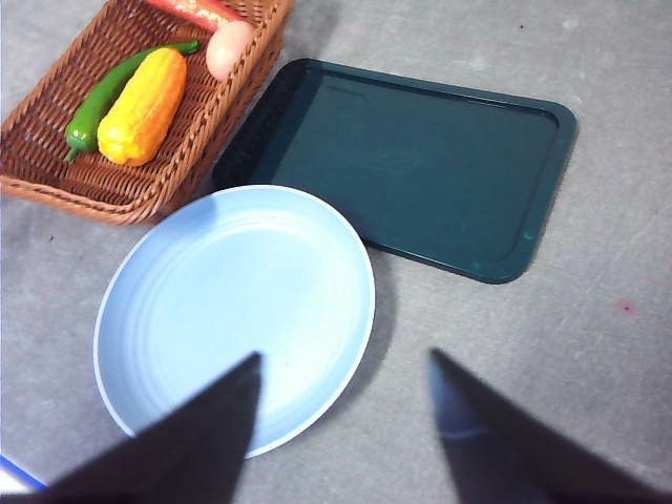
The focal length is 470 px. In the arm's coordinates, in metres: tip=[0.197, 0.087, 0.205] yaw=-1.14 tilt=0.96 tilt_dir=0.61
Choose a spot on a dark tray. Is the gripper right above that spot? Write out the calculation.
Dark tray: at (404, 162)
Where the gripper would land: (419, 469)
Gap right in the picture ≈ 0.007 m (as if seen from straight overhead; perspective puts the point's pixel left of the landing spot)
Gap up in the picture ≈ 0.219 m
Picture right, in the arm's axes = (cos(yaw), sin(yaw)) = (cos(-1.14), sin(-1.14)) = (0.418, -0.909)
Picture up, in the arm's axes = (-sin(yaw), cos(yaw)) = (0.909, 0.418)
Move = gap right * picture right + gap up * picture up = 0.007 * (0.418, -0.909) + 0.219 * (0.909, 0.418) = (0.202, 0.085) m
New position = tip + move = (0.197, 0.087) + (0.202, 0.085) = (0.399, 0.172) m
Length of the move = sqrt(0.202^2 + 0.085^2) = 0.219 m
Lined up (within 0.02 m)? 0.219 >= 0.02, so no
